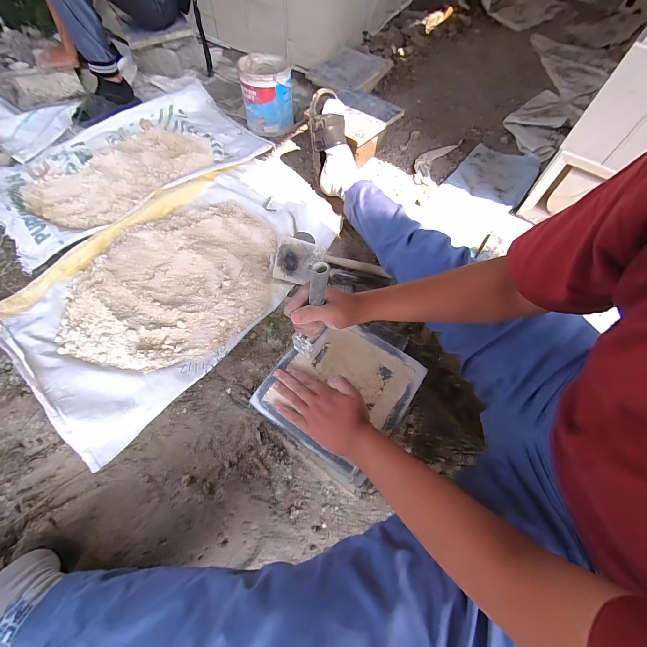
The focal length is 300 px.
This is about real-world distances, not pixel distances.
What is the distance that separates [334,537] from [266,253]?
693mm

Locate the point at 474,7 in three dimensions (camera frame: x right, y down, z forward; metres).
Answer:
(0.897, -1.873, 1.743)

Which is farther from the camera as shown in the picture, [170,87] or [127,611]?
[170,87]

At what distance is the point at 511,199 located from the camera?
0.958 meters

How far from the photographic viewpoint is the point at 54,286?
755mm

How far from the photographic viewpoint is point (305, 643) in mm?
301

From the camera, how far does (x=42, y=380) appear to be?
2.060ft

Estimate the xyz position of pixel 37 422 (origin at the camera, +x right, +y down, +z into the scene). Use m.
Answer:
(-0.595, 0.205, 0.626)

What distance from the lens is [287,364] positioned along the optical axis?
568mm

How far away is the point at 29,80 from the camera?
103.5cm

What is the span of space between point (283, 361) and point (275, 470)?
230 mm

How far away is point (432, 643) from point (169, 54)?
1813 millimetres

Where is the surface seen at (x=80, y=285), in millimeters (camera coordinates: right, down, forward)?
(-593, -94, 733)

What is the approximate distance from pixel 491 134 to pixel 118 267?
1381mm

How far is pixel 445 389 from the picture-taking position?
2.212ft

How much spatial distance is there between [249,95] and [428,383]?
3.530ft

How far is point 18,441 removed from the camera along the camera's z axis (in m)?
0.611

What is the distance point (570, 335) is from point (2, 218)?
136.0 centimetres

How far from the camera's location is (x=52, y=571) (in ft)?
1.522

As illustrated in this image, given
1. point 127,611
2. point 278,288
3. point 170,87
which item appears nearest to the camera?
point 127,611

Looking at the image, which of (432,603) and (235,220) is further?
(235,220)

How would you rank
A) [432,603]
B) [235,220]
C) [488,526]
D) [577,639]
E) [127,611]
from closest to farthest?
[577,639], [488,526], [432,603], [127,611], [235,220]

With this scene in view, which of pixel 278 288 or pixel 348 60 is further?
pixel 348 60
